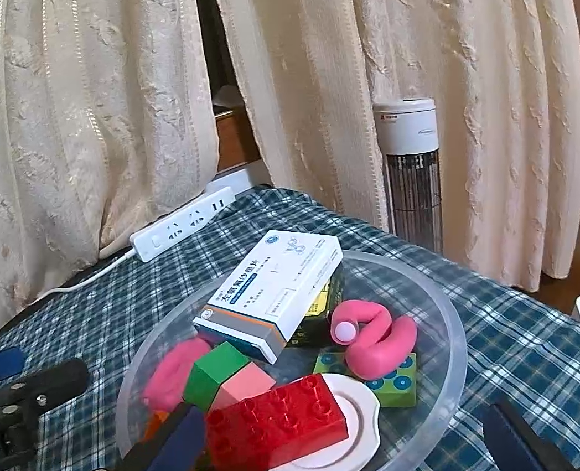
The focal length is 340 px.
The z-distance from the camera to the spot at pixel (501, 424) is 73 mm.
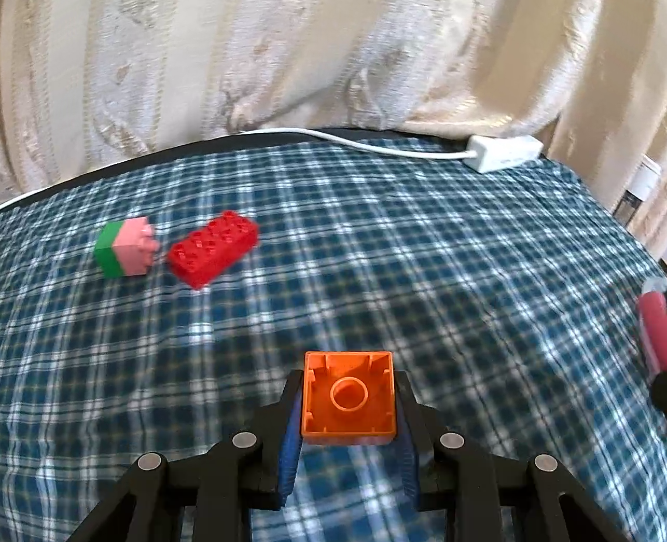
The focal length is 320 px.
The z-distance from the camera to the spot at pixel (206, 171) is 318 mm.
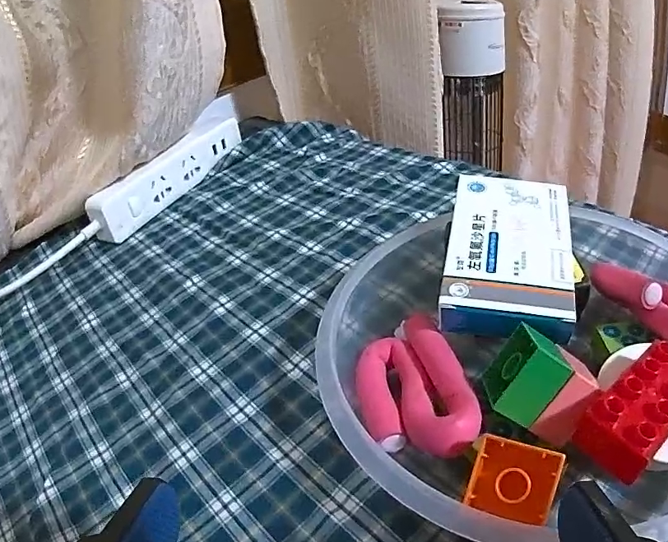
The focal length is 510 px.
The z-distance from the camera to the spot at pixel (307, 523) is 192 mm.
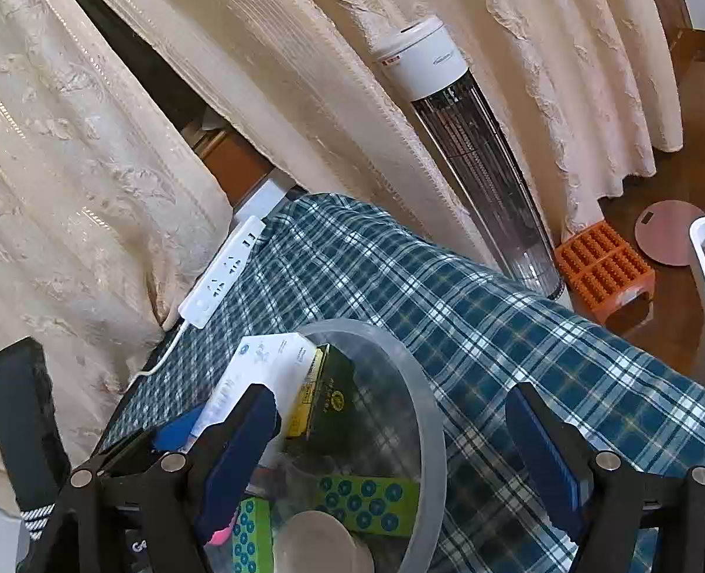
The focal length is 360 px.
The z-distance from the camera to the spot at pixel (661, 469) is 88 mm.
